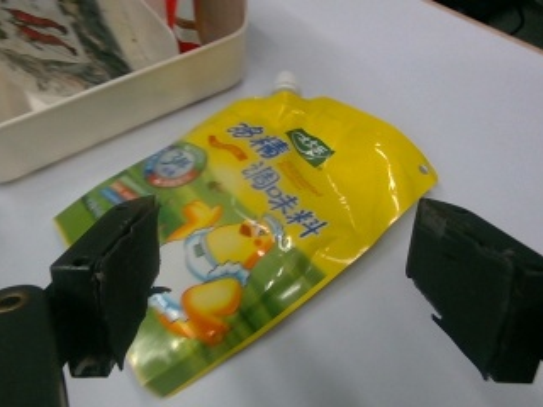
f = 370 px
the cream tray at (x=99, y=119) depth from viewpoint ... 24.1 centimeters
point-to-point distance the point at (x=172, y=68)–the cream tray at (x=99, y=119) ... 6.0 centimeters
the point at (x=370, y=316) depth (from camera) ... 19.1 centimeters
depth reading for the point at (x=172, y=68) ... 24.5 centimeters
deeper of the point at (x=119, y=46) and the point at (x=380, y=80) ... the point at (x=380, y=80)
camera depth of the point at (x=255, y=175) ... 22.1 centimeters
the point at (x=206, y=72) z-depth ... 26.8 centimeters
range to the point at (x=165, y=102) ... 26.5 centimeters
